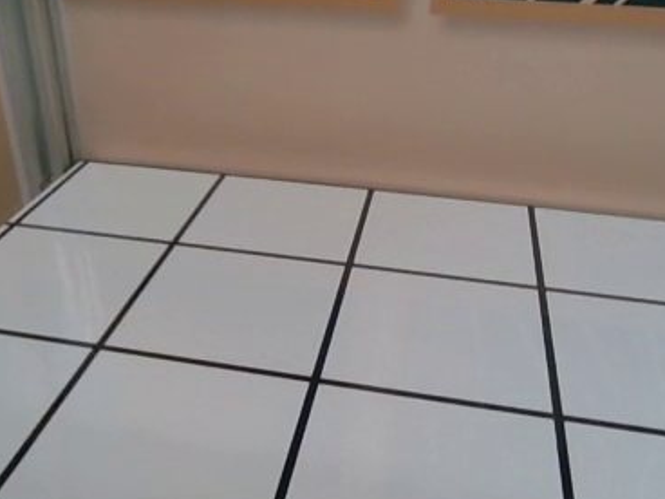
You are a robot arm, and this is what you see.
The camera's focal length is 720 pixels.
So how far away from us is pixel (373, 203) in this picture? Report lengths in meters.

0.460 m or so.

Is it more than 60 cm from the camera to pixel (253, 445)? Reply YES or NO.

NO

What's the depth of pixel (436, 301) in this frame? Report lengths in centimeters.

The camera is 36.2 cm from pixel (436, 301).

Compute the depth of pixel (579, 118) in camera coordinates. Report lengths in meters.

The depth is 0.469 m.

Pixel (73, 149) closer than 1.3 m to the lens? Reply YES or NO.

YES

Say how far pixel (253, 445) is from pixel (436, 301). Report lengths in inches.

Straight line: 5.3 in.

